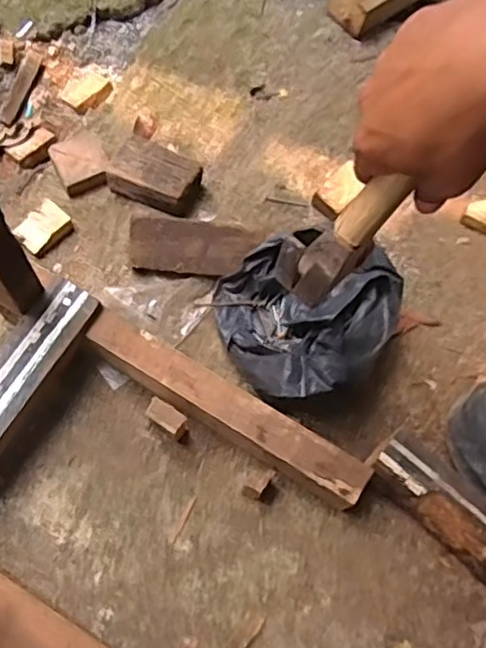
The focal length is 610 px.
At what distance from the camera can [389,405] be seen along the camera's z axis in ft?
2.181

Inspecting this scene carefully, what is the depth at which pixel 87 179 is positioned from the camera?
71.5 centimetres

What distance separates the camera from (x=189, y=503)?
23.35 inches

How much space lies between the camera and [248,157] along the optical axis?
772 mm

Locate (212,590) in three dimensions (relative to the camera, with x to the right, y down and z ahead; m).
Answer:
(-0.029, 0.257, 0.558)

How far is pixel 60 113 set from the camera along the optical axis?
80.4 centimetres

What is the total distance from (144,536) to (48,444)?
0.452 ft

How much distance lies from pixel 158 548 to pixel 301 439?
17.5 cm

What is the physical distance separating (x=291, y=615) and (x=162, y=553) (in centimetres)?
13.6

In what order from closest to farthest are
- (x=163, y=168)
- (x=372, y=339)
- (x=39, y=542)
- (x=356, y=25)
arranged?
(x=39, y=542) → (x=372, y=339) → (x=163, y=168) → (x=356, y=25)

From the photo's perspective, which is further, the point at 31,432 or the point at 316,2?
the point at 316,2

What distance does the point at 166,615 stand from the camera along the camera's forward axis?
1.776 feet

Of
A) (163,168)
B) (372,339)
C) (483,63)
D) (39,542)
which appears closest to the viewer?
(483,63)

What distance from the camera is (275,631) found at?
1.815 ft

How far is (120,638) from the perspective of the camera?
0.527 m

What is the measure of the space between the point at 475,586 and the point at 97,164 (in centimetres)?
59.9

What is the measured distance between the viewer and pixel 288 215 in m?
0.744

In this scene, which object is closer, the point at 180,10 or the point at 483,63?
the point at 483,63

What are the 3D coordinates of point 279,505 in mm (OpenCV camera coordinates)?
(36, 185, 606)

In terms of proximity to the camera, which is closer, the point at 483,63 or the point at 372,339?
the point at 483,63

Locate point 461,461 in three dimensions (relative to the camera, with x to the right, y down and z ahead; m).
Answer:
(0.215, 0.141, 0.633)

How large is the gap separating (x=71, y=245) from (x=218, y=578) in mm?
400

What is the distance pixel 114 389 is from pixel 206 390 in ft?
0.369
